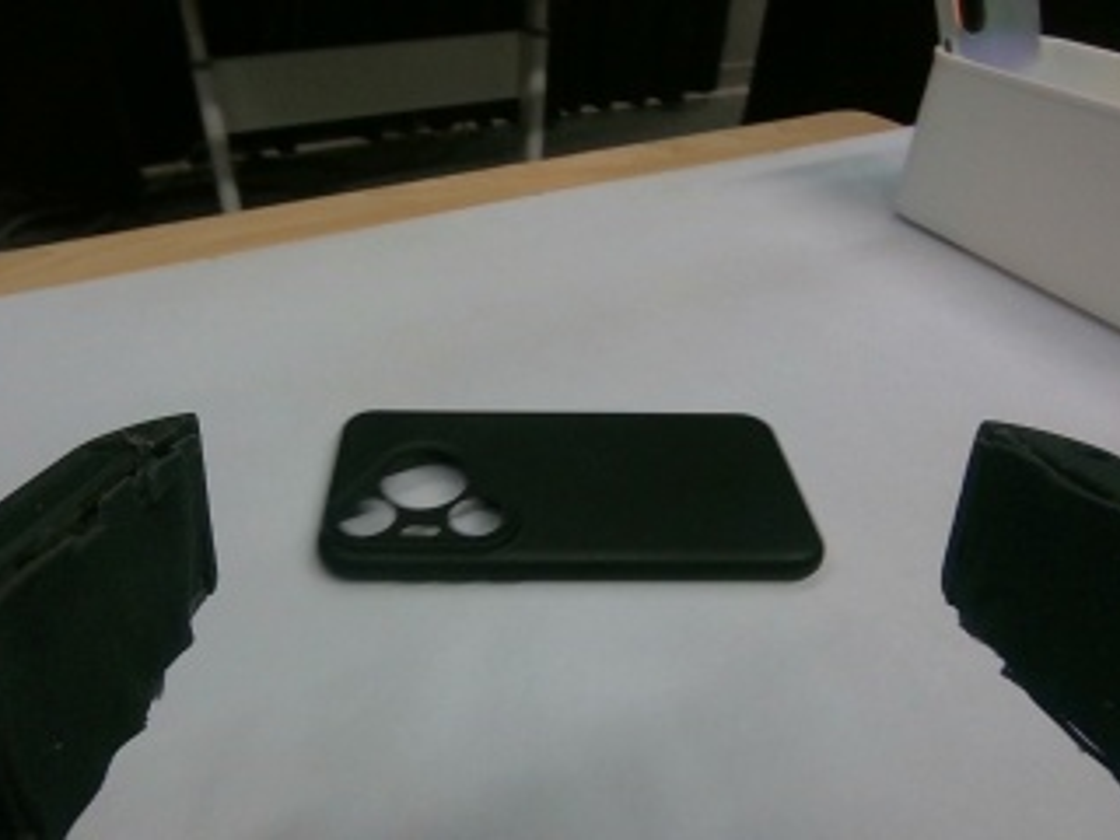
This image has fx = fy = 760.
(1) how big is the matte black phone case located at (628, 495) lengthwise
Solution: 15.9 centimeters or so.
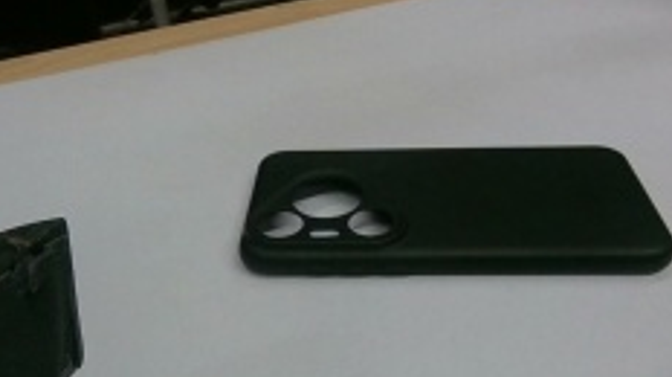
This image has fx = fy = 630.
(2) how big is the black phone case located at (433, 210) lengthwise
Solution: 16.0 centimeters or so.
